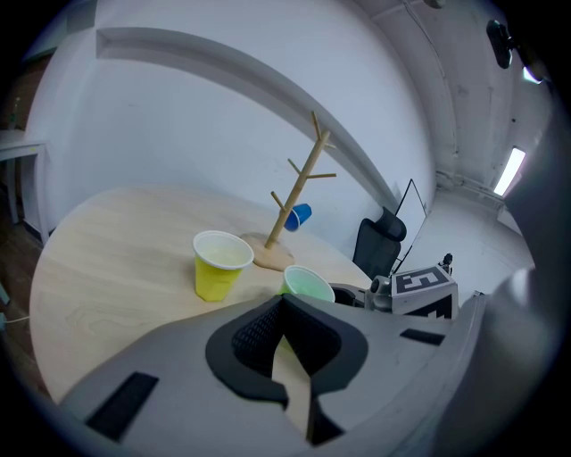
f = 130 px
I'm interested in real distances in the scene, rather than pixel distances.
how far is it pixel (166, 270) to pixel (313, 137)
104.1 centimeters.
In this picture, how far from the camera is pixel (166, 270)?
15.3 centimeters.
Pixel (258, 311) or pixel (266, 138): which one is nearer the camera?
Pixel (258, 311).
